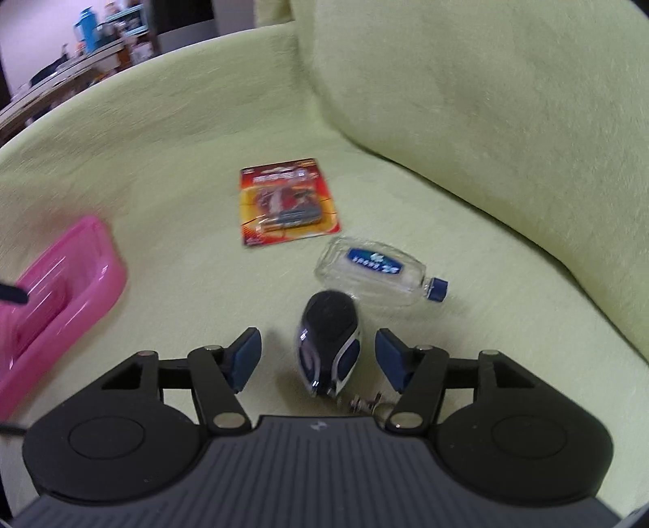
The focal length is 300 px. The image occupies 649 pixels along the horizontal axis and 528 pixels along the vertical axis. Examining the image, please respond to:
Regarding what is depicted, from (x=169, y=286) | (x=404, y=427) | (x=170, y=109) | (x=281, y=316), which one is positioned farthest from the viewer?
(x=170, y=109)

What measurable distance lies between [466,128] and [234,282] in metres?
0.209

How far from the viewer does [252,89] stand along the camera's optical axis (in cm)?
35.4

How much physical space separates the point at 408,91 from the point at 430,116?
0.031 metres

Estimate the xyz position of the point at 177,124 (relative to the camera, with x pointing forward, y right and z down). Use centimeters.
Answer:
(32.1, -17.8, -17.1)

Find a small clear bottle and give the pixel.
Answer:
(375, 269)

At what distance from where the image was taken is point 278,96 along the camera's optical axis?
14.95 inches

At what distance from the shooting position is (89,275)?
0.216 meters

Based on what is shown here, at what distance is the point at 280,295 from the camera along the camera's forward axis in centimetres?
20.1

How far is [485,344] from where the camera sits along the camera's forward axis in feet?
0.528

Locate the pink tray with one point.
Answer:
[56, 293]

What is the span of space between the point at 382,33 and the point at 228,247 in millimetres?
231

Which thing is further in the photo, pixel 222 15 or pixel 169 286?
pixel 222 15

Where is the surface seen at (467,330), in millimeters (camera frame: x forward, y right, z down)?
(169, 93, 44)

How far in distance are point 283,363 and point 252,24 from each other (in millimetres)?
1694

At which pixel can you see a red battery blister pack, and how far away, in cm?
[288,200], 26.2 cm

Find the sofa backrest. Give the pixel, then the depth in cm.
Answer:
(486, 101), 16.5 cm

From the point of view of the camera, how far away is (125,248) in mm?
257

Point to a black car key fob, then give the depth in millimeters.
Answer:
(326,340), 126 millimeters

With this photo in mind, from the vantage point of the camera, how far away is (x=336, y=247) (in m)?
0.207

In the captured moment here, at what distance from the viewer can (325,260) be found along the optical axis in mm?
210

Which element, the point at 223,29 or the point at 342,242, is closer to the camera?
the point at 342,242
